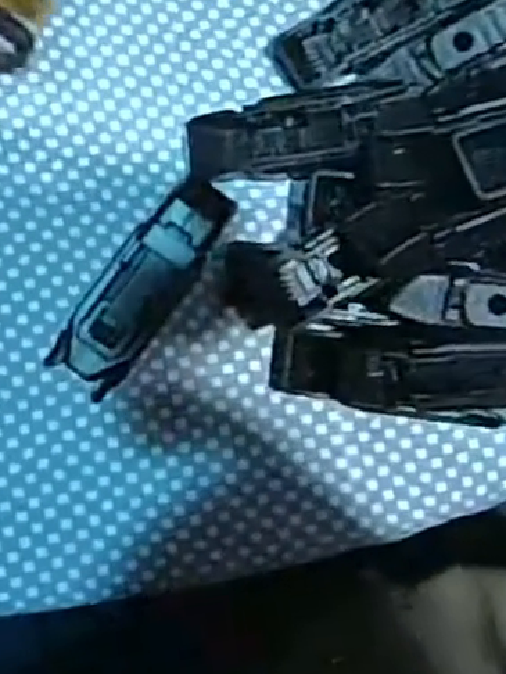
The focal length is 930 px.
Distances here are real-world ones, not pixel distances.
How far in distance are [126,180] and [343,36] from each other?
0.078m

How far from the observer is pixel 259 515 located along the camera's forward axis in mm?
273

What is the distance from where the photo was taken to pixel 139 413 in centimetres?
27.0

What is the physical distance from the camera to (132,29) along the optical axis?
0.270 meters

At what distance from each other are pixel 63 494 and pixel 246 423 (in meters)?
0.055

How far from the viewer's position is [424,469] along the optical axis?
0.907ft

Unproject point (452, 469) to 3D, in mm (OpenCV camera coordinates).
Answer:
(58, 37, 277)

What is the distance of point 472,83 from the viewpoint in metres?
0.255

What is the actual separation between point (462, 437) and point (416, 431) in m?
0.014

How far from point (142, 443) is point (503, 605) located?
0.136 meters

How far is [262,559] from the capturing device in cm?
27.4

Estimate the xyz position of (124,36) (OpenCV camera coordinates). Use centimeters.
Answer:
(-3.9, -9.0, 27.0)

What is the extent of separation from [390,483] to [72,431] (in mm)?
92

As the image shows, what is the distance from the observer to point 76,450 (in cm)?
27.0

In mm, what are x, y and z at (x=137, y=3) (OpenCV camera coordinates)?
(-35, -100, 270)

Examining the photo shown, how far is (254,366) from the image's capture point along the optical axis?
0.273 metres

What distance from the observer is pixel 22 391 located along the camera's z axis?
0.268m

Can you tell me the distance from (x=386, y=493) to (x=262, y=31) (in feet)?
0.462
